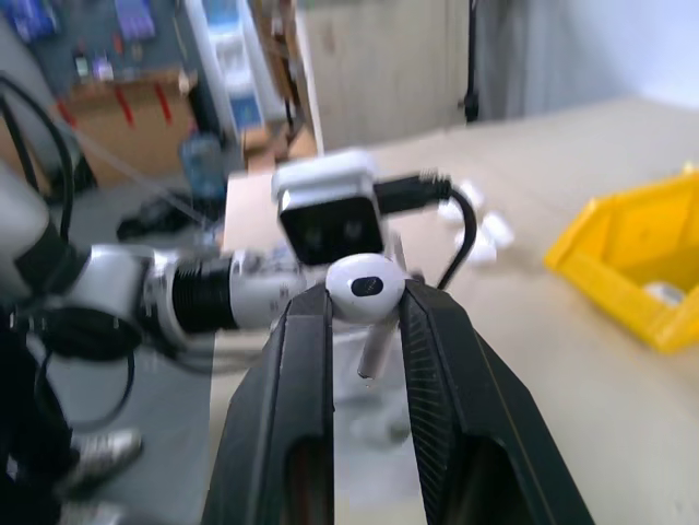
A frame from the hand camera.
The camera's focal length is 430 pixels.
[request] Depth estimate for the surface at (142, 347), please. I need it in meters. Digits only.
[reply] 0.295
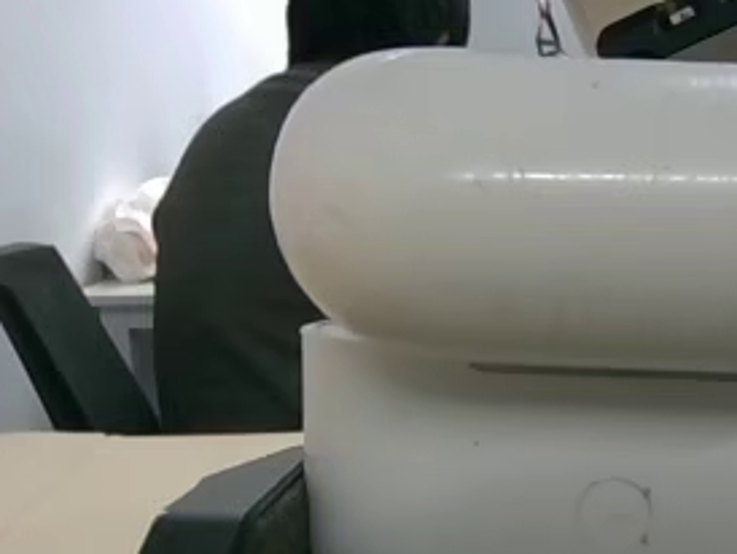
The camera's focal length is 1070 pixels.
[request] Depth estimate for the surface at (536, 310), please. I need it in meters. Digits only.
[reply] 0.076
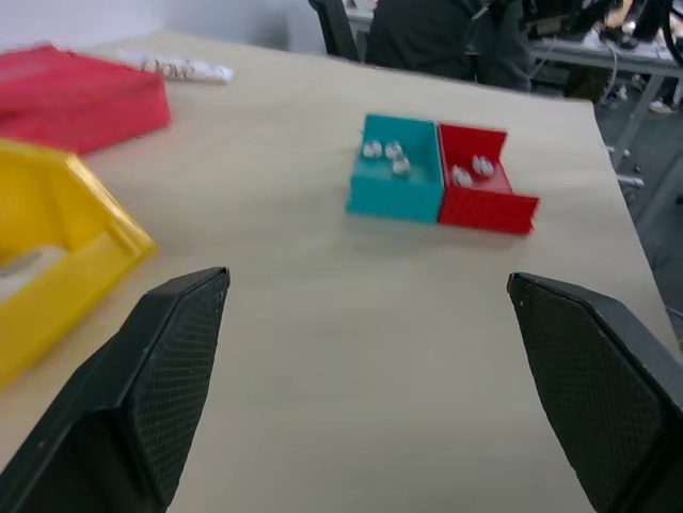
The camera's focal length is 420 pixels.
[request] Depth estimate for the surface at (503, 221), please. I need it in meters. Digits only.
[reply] 0.361
